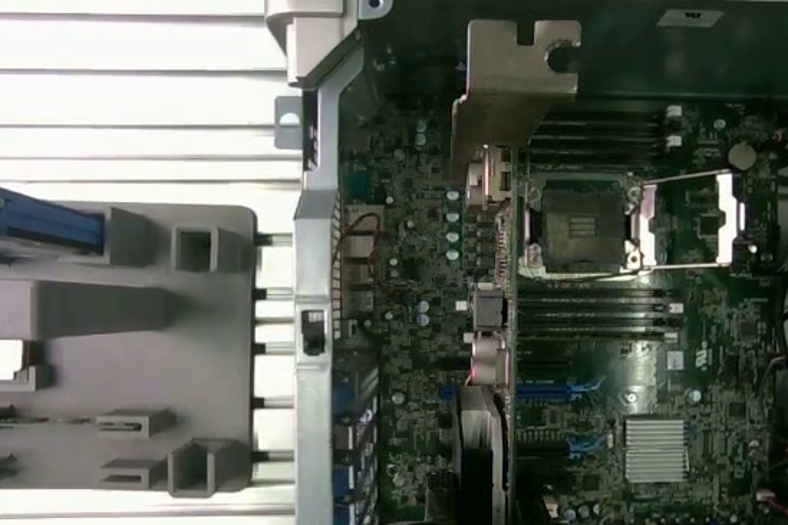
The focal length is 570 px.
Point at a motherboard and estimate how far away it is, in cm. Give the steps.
Pixel: (639, 419)
Edge pixels: (361, 321), (773, 319)
Apparent span = sqrt((773 - 361)**2 + (321 - 319)**2) = 412 px
Real span ~ 29.4 cm
Depth = focal length * real span / apparent span = 570 * 29.4 / 412 = 40.7 cm
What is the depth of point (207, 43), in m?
0.409
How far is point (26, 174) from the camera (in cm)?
40.9
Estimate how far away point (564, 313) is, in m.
0.398
